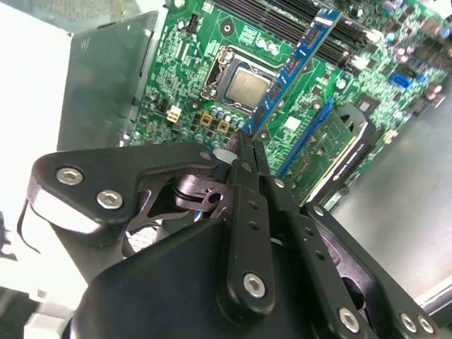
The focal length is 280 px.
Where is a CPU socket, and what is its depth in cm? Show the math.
Position in the image: (237, 81)
Opposite edges: (229, 106), (250, 54)
Size in the image = sqrt((250 - 229)**2 + (106 - 54)**2) = 56 px
Physical size ~ 4.9 cm
Distance = focal length * physical size / size in the image = 280 * 4.9 / 56 = 24.5 cm
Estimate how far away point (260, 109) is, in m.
0.18
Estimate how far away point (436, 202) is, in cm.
21.9
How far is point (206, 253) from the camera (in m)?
0.08
